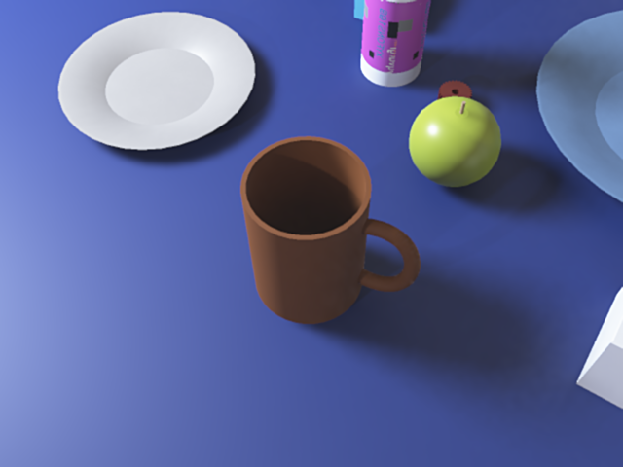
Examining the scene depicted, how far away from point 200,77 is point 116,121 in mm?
82

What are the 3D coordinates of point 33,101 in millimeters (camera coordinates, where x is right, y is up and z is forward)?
(-234, 111, 575)

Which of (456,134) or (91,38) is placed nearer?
(456,134)

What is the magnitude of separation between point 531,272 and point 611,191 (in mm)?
85

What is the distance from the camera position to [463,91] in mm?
554

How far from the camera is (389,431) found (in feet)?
1.36

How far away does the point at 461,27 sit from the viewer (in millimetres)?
619

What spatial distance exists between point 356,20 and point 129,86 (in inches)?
8.40

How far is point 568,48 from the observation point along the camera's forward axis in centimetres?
57.5

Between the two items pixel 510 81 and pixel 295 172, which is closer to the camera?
pixel 295 172

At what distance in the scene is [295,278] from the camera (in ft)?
1.33

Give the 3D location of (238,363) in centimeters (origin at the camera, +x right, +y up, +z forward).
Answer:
(-4.7, -8.4, 44.0)

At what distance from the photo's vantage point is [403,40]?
53.8cm

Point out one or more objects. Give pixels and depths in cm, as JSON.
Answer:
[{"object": "mug", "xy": [311, 204], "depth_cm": 46.5}]

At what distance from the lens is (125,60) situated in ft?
1.95

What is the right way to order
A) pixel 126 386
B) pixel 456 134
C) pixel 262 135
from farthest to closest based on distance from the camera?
1. pixel 262 135
2. pixel 456 134
3. pixel 126 386

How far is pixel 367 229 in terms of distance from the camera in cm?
39.3

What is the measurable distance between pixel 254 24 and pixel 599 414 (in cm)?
43.3
